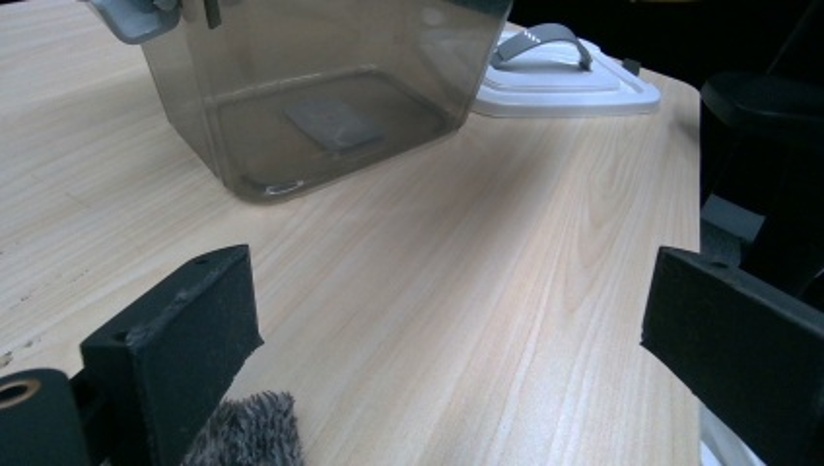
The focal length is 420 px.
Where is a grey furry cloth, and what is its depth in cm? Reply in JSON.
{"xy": [247, 437], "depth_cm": 14.7}
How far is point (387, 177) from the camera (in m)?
0.284
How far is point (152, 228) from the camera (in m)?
0.222
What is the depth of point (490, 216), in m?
0.272
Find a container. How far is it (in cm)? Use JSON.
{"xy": [309, 86], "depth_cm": 21.1}
